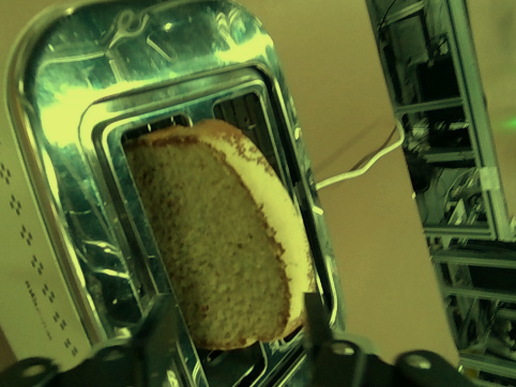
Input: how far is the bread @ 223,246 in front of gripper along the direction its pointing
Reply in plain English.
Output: 0.013 m.
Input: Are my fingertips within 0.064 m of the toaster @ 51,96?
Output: no
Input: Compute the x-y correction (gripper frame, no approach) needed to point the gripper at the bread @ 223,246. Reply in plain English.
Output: Adjust 0.007 m left and 0.023 m up.
